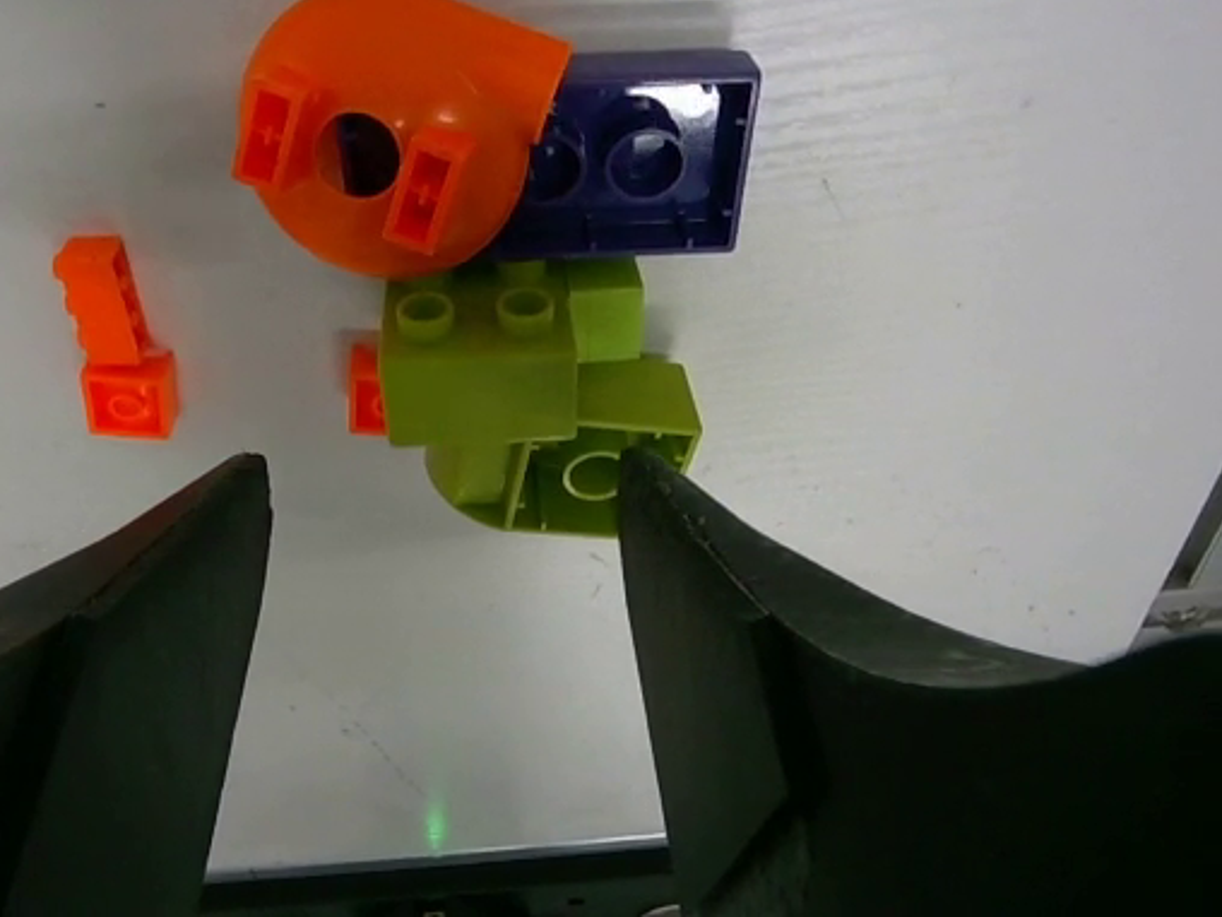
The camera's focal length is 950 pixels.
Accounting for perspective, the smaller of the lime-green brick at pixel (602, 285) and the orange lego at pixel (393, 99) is the lime-green brick.
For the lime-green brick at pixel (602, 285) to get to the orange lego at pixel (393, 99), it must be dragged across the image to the left.
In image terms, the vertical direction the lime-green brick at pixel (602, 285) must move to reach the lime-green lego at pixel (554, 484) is down.
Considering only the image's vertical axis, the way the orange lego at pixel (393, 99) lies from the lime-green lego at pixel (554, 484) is up.
